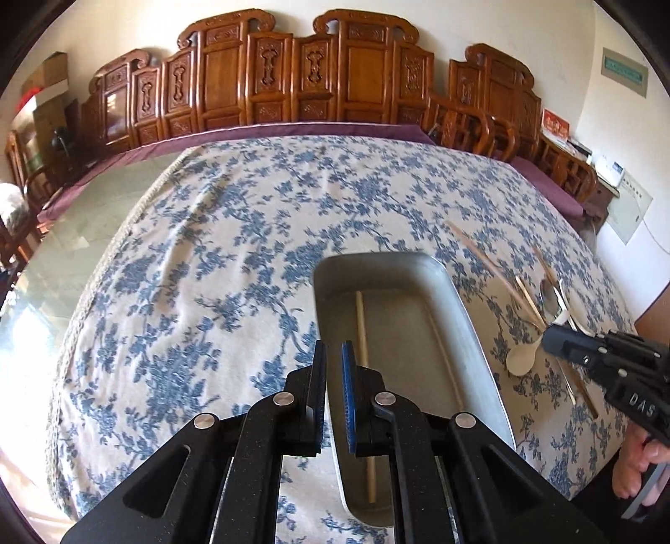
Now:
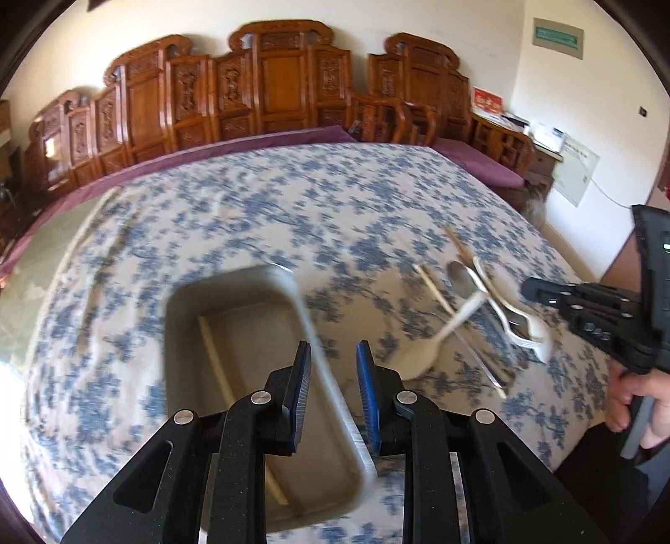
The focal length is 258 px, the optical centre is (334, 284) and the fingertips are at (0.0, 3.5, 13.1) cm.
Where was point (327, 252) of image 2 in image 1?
[444, 250]
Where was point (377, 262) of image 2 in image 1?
[486, 268]
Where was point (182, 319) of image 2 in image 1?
[318, 293]
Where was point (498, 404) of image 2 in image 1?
[569, 409]
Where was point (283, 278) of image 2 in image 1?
[430, 269]
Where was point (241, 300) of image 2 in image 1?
[379, 283]
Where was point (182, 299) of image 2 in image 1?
[320, 271]
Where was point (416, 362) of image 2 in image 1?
[522, 363]
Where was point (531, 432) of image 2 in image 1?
[587, 438]
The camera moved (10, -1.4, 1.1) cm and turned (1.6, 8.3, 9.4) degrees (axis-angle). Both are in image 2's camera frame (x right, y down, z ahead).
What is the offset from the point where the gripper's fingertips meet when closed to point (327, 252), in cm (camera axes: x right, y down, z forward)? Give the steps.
Match in image 1: (444, 250)
Lens distortion: too large to triangulate
Estimated depth ≈ 32.8 cm
Right of the camera = (x − centre x) × depth / focal length = (327 − 334) × 32.8 / 258 = -0.9 cm
Down from the camera = (y − centre y) × depth / focal length = (252 − 284) × 32.8 / 258 = -4.1 cm
Offset = (right, down, depth) − fingertips = (-0.9, -4.1, 32.8) − (0.0, 3.5, 13.1) = (-0.9, -7.6, 19.7) cm
Between the fingers? no
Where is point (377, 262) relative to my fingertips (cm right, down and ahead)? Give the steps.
Match in image 1: (486, 268)
Lens distortion: too large to triangulate
Estimated depth ≈ 32.0 cm
Right of the camera = (x − centre x) × depth / focal length = (377 − 334) × 32.0 / 258 = 5.3 cm
Down from the camera = (y − centre y) × depth / focal length = (262 − 284) × 32.0 / 258 = -2.7 cm
Offset = (right, down, depth) − fingertips = (5.3, -2.7, 32.0) − (0.0, 3.5, 13.1) = (5.3, -6.2, 18.9) cm
Between the fingers? no
